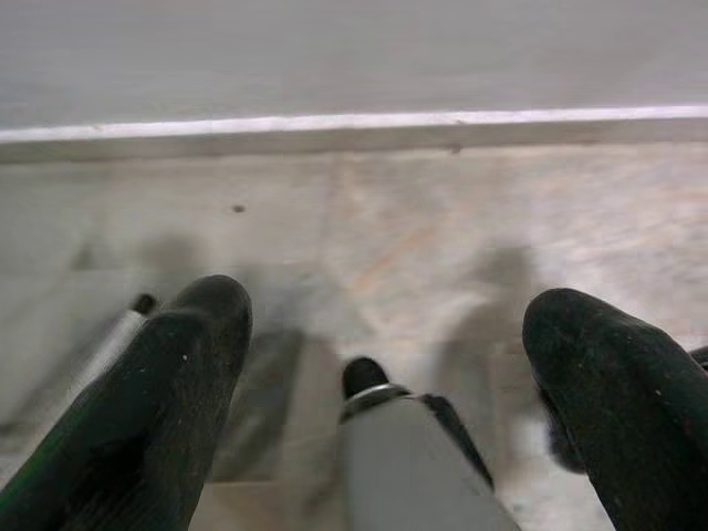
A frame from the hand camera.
depth from camera for pixel x=434, y=330
Report lengths in centimetres. A rough figure will do. -> 67 centimeters
Camera-to-floor @ x=444, y=221 range? Report lengths in centimetres. A rough figure will do. -> 68 centimeters
For this image, determine the depth of pixel x=415, y=368. Report lengths in centimetres. A rough figure will do. -> 66 centimeters
In this picture, how far from the camera is pixel x=462, y=107? Report lengths in centimetres. A rough figure will do. -> 60 centimeters
